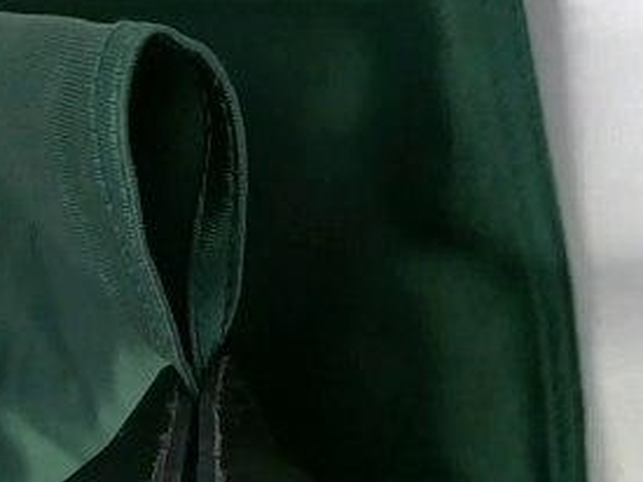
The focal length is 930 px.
| depth at the point at (400, 380) (meters) | 0.182 |
| estimated depth of the point at (111, 331) (meters) | 0.209 |
| true distance the point at (22, 272) to the point at (267, 101) (meters) | 0.083 |
| estimated depth of the point at (412, 455) (meters) | 0.184 |
